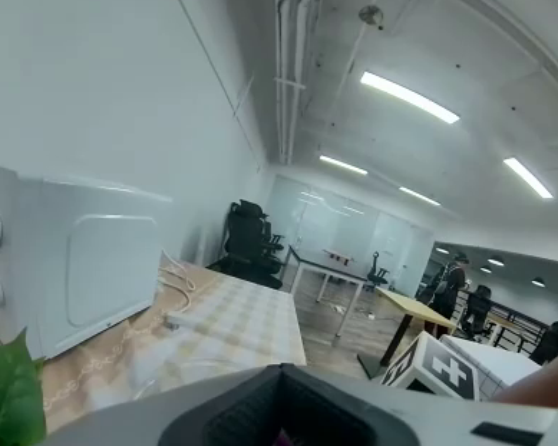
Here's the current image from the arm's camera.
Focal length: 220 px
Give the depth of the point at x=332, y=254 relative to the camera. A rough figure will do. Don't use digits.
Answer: Five hundred thirty-six centimetres
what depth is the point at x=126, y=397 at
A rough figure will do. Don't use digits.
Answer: Nineteen centimetres
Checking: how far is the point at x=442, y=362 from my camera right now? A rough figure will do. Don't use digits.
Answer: Twelve centimetres
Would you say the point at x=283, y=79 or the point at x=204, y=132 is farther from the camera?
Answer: The point at x=283, y=79
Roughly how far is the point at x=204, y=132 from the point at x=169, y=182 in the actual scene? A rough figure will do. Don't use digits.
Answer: Sixty-four centimetres
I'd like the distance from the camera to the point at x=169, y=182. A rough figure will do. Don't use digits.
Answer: One hundred sixty-four centimetres
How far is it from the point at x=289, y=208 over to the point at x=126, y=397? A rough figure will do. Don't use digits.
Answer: Five hundred forty-four centimetres
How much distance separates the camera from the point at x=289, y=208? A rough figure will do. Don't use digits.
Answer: Five hundred fifty-eight centimetres
